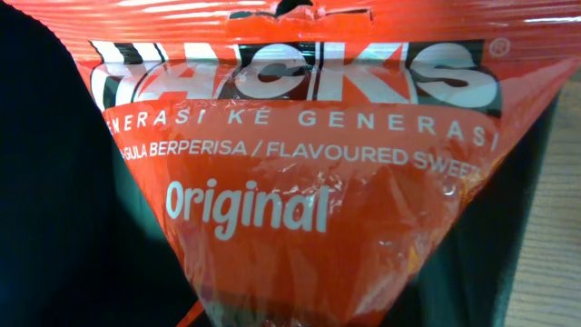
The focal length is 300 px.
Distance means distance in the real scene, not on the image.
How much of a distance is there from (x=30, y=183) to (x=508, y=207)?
0.229 m

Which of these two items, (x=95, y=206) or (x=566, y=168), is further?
(x=95, y=206)

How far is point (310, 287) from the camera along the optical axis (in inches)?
2.55

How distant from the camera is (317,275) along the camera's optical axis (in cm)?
6.5

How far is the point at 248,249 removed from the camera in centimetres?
6.7

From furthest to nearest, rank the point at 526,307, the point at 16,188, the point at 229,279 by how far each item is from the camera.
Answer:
the point at 526,307, the point at 16,188, the point at 229,279

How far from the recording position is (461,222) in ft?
0.484

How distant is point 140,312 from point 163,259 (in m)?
0.033

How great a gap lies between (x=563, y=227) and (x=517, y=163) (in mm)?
42

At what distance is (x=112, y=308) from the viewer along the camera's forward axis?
177mm

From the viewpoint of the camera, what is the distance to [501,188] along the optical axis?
14.1 cm

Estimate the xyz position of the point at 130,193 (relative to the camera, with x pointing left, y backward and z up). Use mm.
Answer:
(98, -183, -20)

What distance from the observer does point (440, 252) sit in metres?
0.151

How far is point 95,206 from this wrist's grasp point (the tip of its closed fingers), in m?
0.137

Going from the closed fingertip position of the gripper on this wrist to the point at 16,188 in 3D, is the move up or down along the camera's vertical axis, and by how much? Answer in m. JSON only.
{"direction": "up", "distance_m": 0.023}

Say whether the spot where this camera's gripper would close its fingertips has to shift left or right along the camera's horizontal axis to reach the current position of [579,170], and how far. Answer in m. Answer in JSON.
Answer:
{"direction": "right", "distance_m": 0.136}

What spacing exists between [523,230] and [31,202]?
0.784 feet

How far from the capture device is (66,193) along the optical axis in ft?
0.506

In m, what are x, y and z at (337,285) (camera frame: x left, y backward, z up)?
(-0.011, -0.064, -0.027)

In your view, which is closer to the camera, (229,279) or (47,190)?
(229,279)

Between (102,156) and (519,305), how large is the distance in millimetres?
246

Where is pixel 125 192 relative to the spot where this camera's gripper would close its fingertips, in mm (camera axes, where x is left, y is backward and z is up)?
(101, -88, 16)

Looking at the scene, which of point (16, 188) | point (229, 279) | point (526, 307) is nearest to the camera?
point (229, 279)

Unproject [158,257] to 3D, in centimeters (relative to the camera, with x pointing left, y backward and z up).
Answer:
(8.4, -19.0, -6.2)

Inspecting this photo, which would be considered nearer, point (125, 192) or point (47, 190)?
point (47, 190)

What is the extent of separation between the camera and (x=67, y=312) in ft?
0.536

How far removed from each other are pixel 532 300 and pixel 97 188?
0.811 ft
